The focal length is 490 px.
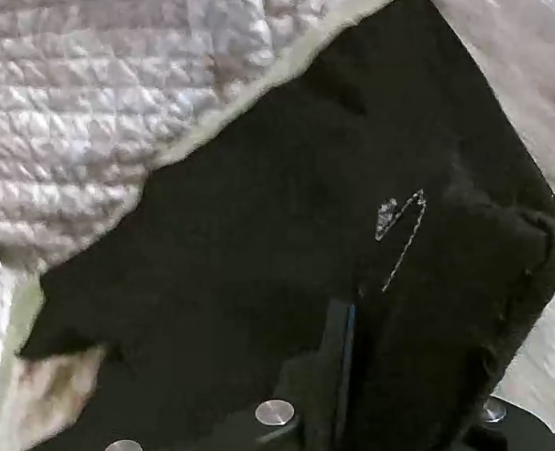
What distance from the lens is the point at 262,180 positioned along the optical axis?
0.30m

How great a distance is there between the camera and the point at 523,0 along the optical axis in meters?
0.23

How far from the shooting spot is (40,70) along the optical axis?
1.801 ft

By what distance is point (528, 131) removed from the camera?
0.678ft

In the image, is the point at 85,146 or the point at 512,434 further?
the point at 85,146

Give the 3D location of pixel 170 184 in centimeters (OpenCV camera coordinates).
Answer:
(-9.2, -3.3, 41.4)

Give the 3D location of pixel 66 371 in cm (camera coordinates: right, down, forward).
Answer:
(-22.7, 15.3, 47.1)

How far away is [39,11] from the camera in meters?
0.50

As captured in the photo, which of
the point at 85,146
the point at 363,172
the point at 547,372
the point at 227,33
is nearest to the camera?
the point at 547,372

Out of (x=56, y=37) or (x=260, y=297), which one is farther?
(x=56, y=37)

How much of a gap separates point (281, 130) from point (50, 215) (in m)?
0.46

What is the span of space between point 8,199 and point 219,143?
421 millimetres

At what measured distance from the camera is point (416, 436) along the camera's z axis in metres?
0.07

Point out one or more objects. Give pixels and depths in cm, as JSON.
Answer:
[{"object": "black pants", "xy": [296, 214], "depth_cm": 25.1}]

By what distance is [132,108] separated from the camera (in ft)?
1.82

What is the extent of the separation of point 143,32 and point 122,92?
7.7 cm

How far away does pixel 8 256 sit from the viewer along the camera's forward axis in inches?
27.07

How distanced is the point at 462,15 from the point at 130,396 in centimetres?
32.0
